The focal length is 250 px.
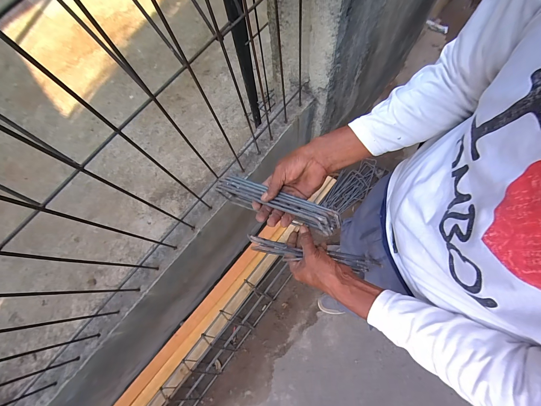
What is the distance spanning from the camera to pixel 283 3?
0.634 metres

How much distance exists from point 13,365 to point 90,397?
0.873 metres

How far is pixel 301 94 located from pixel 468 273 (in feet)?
2.473

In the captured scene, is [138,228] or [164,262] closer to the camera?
[164,262]

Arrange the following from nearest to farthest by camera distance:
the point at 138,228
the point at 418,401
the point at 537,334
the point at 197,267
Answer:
1. the point at 537,334
2. the point at 197,267
3. the point at 418,401
4. the point at 138,228

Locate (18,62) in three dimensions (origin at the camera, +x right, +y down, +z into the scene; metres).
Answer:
(-1.838, -1.023, 1.818)

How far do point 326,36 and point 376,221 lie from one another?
474 millimetres

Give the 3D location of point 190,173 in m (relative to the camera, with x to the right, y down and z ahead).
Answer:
(-0.504, -0.188, 1.580)

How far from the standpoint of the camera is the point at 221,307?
1.252 metres

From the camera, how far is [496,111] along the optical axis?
233mm

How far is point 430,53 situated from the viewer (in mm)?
1660

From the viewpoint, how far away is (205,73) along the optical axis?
176.6 centimetres

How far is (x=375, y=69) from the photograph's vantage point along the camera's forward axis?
42.27 inches

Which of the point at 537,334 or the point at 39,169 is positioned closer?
the point at 537,334

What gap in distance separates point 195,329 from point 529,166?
132.5cm

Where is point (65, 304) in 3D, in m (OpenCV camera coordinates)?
(-1.158, 0.571, 1.411)

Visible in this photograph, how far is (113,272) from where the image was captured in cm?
145.7

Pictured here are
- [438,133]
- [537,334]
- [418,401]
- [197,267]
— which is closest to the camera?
[537,334]

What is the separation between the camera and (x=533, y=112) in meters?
0.196

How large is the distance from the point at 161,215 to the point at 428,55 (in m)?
2.024

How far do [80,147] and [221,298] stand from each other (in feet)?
4.810

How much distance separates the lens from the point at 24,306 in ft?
4.598

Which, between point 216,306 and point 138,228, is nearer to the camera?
point 216,306
